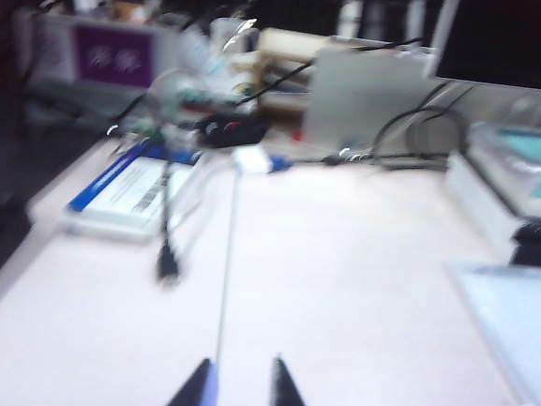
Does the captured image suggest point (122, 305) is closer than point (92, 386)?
No

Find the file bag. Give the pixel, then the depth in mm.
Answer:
(530, 333), 393 mm

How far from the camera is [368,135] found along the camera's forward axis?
0.689 metres

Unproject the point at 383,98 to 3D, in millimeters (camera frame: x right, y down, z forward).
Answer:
(174, -161, 655)

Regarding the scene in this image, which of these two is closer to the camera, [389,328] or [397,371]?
[397,371]

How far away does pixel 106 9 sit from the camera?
625 mm

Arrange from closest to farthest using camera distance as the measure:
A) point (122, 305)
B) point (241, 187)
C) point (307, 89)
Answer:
point (122, 305) → point (241, 187) → point (307, 89)

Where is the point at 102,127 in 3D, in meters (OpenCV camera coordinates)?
(-0.253, -0.113, 0.654)

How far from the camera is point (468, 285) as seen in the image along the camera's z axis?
1.456 feet

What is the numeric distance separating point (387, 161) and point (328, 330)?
38.5 cm

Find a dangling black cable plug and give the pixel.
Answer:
(167, 263)

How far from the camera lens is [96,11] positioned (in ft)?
1.999

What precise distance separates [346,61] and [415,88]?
4.58 inches

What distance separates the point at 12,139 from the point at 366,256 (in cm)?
48.8

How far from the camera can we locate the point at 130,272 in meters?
0.410

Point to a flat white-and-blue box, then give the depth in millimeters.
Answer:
[131, 187], 497 millimeters

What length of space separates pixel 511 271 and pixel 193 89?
0.513m

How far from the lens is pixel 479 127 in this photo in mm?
594

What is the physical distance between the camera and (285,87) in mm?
712

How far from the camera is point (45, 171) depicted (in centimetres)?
53.4
